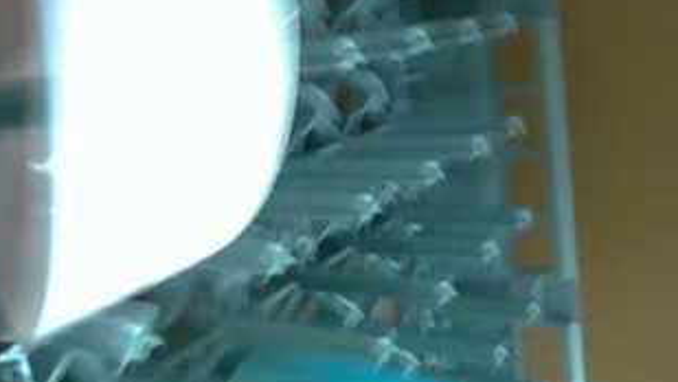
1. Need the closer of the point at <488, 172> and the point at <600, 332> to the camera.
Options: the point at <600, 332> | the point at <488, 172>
the point at <488, 172>
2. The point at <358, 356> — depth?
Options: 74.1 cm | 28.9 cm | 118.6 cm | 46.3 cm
28.9 cm
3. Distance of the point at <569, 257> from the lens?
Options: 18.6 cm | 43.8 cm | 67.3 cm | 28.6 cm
43.8 cm
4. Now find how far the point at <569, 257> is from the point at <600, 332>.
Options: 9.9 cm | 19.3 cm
19.3 cm
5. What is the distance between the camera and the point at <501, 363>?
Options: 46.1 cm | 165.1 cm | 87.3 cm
46.1 cm
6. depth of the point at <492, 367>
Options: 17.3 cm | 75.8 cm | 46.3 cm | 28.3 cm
46.3 cm
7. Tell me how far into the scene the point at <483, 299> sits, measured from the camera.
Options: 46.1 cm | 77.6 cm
46.1 cm
